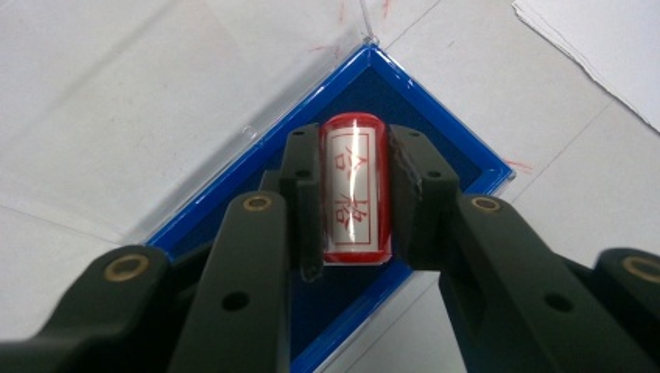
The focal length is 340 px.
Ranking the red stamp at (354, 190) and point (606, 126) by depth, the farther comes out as point (606, 126).
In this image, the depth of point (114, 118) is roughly 164mm.
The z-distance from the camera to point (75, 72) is 169mm.
